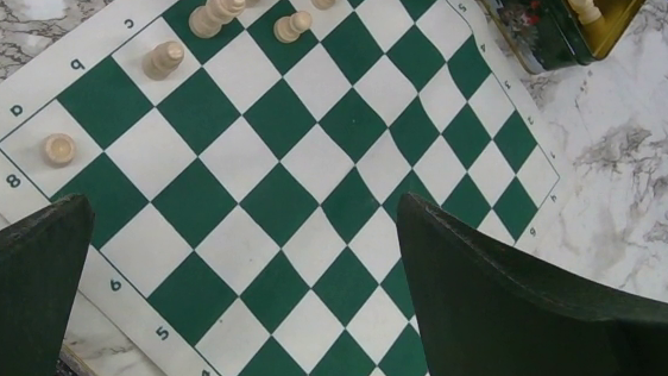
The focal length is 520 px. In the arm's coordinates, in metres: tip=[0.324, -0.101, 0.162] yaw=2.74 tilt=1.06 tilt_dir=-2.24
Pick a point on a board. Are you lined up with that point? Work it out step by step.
Board: pixel (246, 164)
Going straight down, the gripper lands at: (140, 207)
Offset right in the image ≈ 0.062 m
Offset up in the image ≈ 0.024 m
Image right, in the arm's axes = (cos(yaw), sin(yaw)) = (cos(2.74), sin(2.74)) = (-0.920, 0.391)
Image up, in the arm's axes = (-sin(yaw), cos(yaw)) = (-0.391, -0.920)
Move = offset right × image right + offset up × image up = 0.062 × (-0.920, 0.391) + 0.024 × (-0.391, -0.920) = (-0.066, 0.002) m
Target = tip + move = (0.324, -0.101) + (-0.066, 0.002) = (0.258, -0.099) m
Distance to move = √((-0.066)² + 0.002²) = 0.066 m
Lined up (within 0.02 m)? 0.066 ≥ 0.02, so no
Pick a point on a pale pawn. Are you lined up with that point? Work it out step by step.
Pale pawn: pixel (292, 26)
Going straight down, the gripper lands at: (140, 207)
Offset right in the image ≈ 0.083 m
Offset up in the image ≈ 0.105 m
Image right, in the arm's axes = (cos(yaw), sin(yaw)) = (cos(2.74), sin(2.74)) = (-0.920, 0.391)
Image up, in the arm's axes = (-sin(yaw), cos(yaw)) = (-0.391, -0.920)
Move = offset right × image right + offset up × image up = 0.083 × (-0.920, 0.391) + 0.105 × (-0.391, -0.920) = (-0.117, -0.064) m
Target = tip + move = (0.324, -0.101) + (-0.117, -0.064) = (0.207, -0.165) m
Distance to move = √((-0.117)² + (-0.064)²) = 0.133 m
Lined up (within 0.02 m)? 0.133 ≥ 0.02, so no
